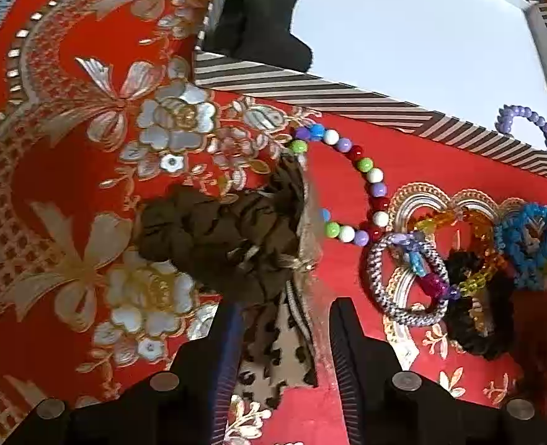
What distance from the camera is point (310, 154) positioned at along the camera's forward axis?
23.0 centimetres

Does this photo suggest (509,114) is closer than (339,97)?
No

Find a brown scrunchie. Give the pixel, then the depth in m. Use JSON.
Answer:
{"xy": [219, 239], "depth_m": 0.188}

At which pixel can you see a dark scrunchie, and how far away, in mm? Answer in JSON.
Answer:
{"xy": [480, 310], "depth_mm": 226}

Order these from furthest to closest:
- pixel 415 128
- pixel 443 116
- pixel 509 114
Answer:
1. pixel 509 114
2. pixel 415 128
3. pixel 443 116

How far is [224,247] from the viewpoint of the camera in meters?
0.188

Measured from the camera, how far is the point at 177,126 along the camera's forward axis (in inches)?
8.67

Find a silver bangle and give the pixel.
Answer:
(405, 282)

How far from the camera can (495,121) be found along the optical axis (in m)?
0.265

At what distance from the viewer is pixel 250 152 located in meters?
0.224

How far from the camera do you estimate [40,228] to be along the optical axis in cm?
19.2

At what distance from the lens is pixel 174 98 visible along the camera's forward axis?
8.83 inches

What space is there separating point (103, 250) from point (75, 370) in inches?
2.73

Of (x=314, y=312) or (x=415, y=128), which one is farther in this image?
(x=415, y=128)

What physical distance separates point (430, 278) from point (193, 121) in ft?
0.563

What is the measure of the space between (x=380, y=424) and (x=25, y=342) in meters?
0.195

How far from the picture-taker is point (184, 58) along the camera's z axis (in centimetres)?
23.2

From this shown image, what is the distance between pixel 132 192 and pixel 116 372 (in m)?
0.101

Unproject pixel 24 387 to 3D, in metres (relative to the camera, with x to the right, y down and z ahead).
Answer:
(-0.142, 0.095, 0.168)

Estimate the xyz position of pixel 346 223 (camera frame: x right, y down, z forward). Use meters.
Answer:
(0.043, 0.001, 0.223)
